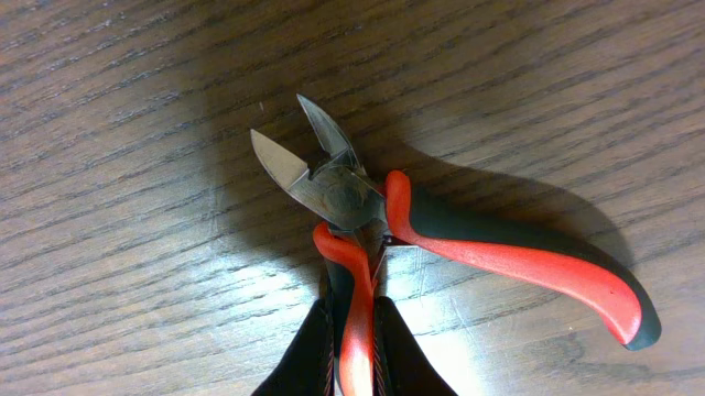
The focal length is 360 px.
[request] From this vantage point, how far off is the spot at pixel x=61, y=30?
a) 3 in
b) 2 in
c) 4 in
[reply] a
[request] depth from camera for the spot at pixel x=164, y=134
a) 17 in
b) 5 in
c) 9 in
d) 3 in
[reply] d
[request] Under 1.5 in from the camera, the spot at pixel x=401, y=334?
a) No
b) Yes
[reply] a
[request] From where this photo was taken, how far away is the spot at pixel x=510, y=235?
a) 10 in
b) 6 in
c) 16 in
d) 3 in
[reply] d
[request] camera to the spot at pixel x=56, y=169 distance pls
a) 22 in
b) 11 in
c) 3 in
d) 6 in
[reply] c
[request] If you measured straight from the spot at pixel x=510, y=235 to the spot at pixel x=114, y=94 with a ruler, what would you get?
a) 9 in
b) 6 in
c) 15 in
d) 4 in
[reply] d
